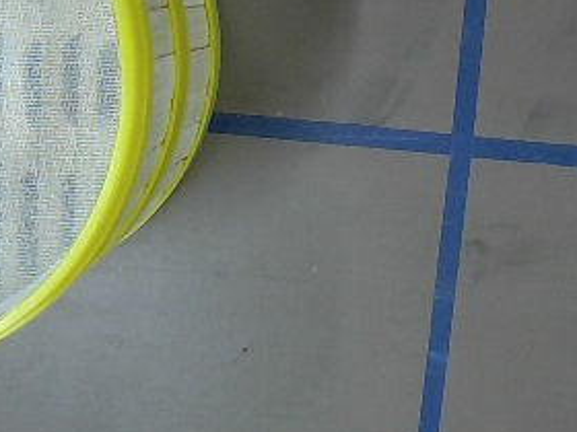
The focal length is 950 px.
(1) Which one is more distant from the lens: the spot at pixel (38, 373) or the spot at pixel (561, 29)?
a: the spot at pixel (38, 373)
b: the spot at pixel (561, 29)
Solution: a
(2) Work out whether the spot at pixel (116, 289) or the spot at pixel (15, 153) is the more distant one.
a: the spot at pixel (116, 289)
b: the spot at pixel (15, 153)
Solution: a
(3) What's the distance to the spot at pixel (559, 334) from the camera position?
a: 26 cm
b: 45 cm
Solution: b
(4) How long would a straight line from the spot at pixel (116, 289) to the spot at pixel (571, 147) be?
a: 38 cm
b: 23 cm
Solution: b
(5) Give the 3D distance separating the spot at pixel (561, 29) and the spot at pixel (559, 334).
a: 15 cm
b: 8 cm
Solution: a
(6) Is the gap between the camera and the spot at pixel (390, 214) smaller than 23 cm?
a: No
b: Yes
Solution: a
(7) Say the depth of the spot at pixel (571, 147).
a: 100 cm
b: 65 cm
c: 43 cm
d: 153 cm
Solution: c
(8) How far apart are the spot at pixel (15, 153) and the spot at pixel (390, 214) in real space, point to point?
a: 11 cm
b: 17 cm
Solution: b
